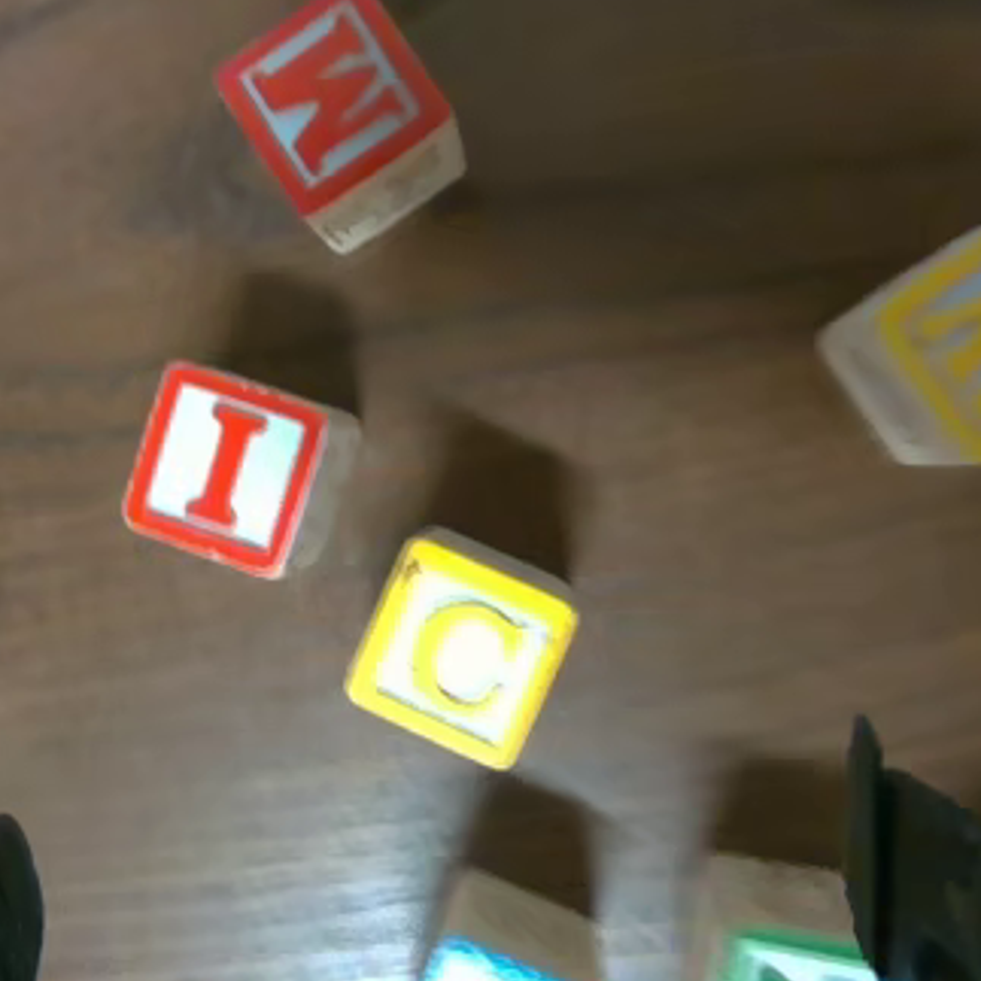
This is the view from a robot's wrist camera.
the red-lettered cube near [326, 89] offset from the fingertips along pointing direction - 104 mm
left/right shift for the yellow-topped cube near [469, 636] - 8 mm to the right
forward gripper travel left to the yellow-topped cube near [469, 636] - 68 mm
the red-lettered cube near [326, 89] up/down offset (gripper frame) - 69 mm up
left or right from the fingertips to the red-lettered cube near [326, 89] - Left
